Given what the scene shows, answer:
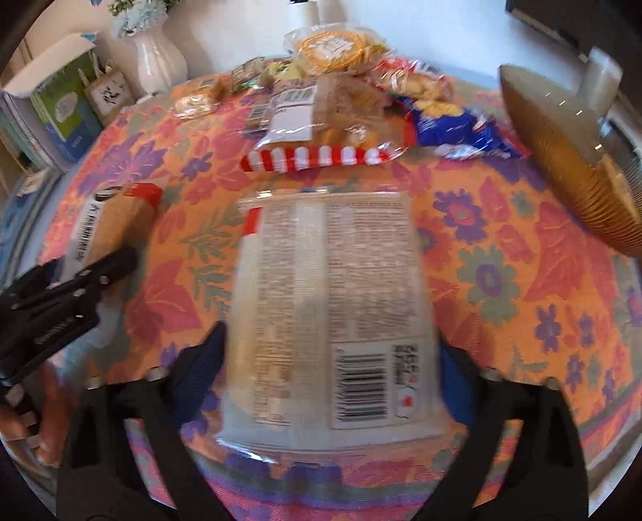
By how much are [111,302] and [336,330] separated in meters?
0.16

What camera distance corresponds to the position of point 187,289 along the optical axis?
12.9cm

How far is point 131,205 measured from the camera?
0.13m

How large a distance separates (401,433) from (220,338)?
8.2 centimetres

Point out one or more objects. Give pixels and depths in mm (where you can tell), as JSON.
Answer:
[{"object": "ribbed brown bowl", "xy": [562, 160]}, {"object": "blue bag", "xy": [454, 124], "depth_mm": 138}]

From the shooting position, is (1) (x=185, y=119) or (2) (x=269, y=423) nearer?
(2) (x=269, y=423)

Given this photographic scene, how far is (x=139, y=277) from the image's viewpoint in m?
0.14

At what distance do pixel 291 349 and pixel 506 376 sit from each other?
4.40 inches

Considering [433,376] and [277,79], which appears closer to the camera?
[433,376]

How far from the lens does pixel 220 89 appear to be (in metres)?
0.23

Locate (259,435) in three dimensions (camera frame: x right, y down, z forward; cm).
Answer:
(-2.4, 6.9, 7.5)

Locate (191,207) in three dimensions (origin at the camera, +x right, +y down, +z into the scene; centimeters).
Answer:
(-9.5, -3.6, 16.0)

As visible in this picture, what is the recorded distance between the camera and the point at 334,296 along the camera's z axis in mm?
97

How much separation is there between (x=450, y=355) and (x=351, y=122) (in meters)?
0.14

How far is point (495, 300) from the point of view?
4.44 inches

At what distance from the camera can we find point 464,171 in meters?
0.16

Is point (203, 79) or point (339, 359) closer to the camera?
point (339, 359)

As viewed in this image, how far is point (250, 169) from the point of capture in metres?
0.15
